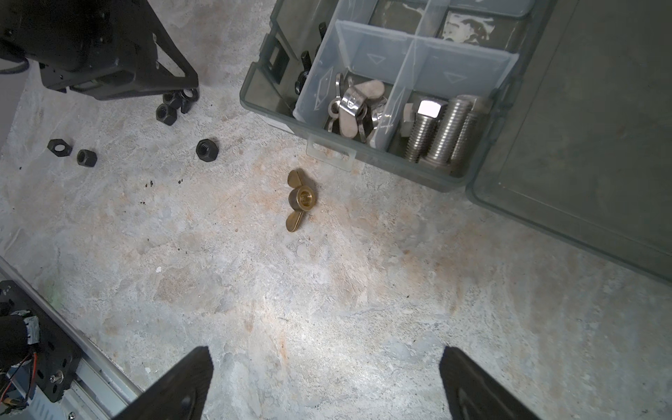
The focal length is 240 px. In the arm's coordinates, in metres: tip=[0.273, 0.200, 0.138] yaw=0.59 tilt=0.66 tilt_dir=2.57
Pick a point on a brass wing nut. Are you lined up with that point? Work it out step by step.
Brass wing nut: pixel (302, 196)
Going straight down, the gripper lands at: (364, 301)
Offset right in the image ≈ -0.057 m
Offset up in the image ≈ 0.092 m
Image right, in the arm's axes = (cos(yaw), sin(yaw)) = (cos(0.59), sin(0.59)) = (0.831, 0.556)
Image up, in the arm's axes = (-sin(yaw), cos(yaw)) = (-0.556, 0.831)
Move = offset right · image right + offset up · image up = -0.057 · (0.831, 0.556) + 0.092 · (-0.556, 0.831) = (-0.099, 0.045) m
Target = tip + move = (0.273, 0.200) + (-0.099, 0.045) = (0.174, 0.245) m
Length of the move = √((-0.099)² + 0.045²) = 0.109 m
Lined up (within 0.02 m)? 0.109 ≥ 0.02, so no
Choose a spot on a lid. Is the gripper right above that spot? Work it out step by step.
Lid: pixel (575, 172)
Going straight down, the gripper lands at: (364, 301)
Offset right in the image ≈ 0.160 m
Offset up in the image ≈ 0.095 m
Image right, in the arm's axes = (cos(yaw), sin(yaw)) = (cos(0.59), sin(0.59)) = (0.831, 0.556)
Image up, in the arm's axes = (-sin(yaw), cos(yaw)) = (-0.556, 0.831)
Move = offset right · image right + offset up · image up = 0.160 · (0.831, 0.556) + 0.095 · (-0.556, 0.831) = (0.080, 0.168) m
Target = tip + move = (0.273, 0.200) + (0.080, 0.168) = (0.353, 0.368) m
Length of the move = √(0.080² + 0.168²) = 0.186 m
Lined up (within 0.02 m)? 0.186 ≥ 0.02, so no
